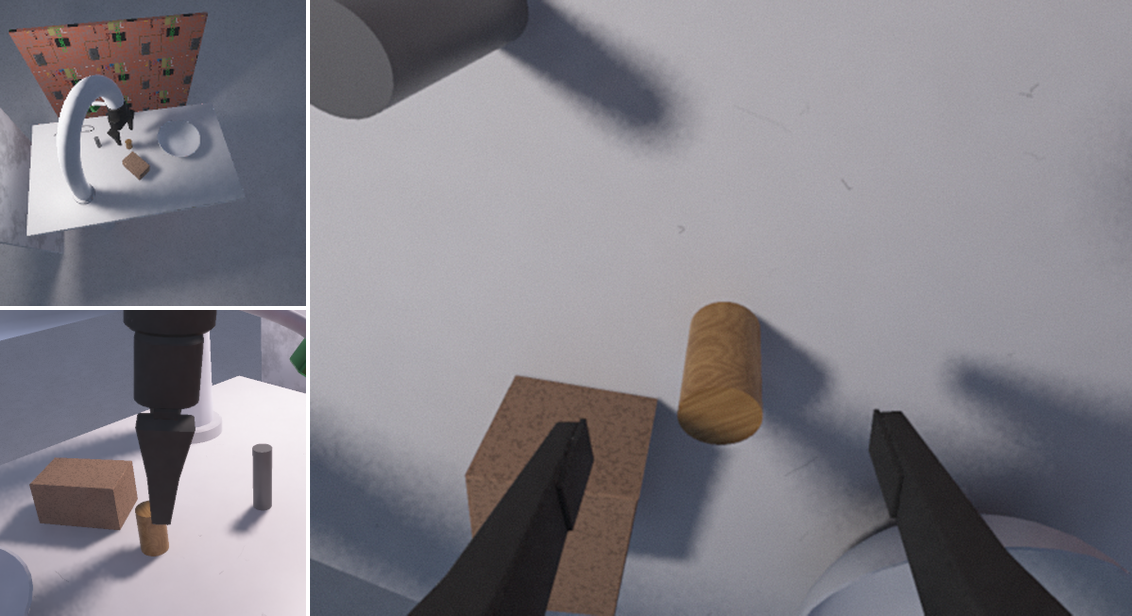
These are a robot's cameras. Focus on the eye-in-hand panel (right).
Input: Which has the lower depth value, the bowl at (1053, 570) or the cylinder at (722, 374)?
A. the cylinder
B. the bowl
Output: A.
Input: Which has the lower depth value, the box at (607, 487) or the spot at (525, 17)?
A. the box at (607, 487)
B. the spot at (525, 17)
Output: B.
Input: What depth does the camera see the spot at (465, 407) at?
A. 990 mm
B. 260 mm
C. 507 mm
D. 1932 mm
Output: B.
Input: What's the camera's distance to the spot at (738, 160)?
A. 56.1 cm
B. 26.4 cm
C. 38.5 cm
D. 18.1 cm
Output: D.
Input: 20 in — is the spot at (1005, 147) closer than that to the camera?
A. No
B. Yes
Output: B.
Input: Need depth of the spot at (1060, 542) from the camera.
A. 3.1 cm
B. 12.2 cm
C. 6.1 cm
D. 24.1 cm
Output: D.
